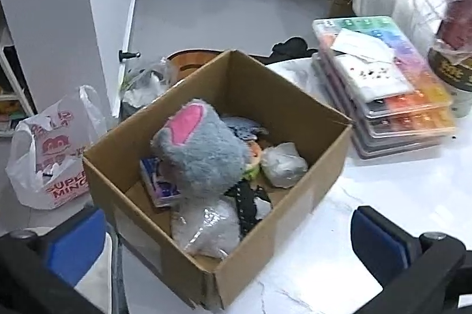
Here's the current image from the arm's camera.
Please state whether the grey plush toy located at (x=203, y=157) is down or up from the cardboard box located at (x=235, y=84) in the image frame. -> Down.
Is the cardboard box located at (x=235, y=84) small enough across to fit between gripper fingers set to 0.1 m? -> No.
